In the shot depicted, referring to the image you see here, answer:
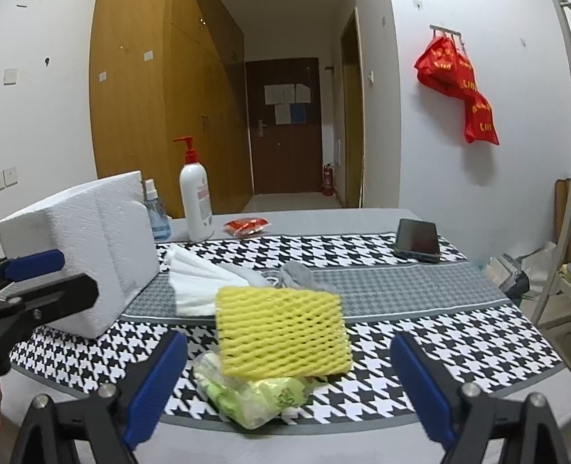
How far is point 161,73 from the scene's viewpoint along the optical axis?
1.254m

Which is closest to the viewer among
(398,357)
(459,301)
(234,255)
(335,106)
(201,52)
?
(398,357)

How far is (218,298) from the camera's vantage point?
18.7 centimetres

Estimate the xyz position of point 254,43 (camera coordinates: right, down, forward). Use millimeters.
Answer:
(-460, -2784, 3273)

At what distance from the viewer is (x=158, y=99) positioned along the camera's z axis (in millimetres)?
1314

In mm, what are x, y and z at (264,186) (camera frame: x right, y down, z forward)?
(-319, -684, 4060)

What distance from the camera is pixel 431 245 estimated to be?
0.404m

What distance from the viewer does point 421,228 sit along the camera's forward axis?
468mm

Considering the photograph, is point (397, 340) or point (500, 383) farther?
point (500, 383)

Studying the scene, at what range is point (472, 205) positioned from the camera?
4.350 ft

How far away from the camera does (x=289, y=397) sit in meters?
0.153

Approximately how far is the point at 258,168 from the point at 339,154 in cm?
128.6

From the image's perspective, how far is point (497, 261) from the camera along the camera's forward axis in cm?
130.4

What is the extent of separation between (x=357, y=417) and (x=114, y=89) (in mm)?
1891

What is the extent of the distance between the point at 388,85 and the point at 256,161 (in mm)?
2813

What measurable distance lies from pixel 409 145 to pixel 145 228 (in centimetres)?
130.4

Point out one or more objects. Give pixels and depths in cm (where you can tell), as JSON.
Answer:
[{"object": "table", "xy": [332, 457], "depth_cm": 13.2}, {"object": "yellow foam net", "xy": [283, 333]}, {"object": "green packet", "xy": [252, 397], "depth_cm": 15.0}, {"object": "grey cloth", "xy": [301, 278], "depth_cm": 31.4}]

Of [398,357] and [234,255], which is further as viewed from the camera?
[234,255]
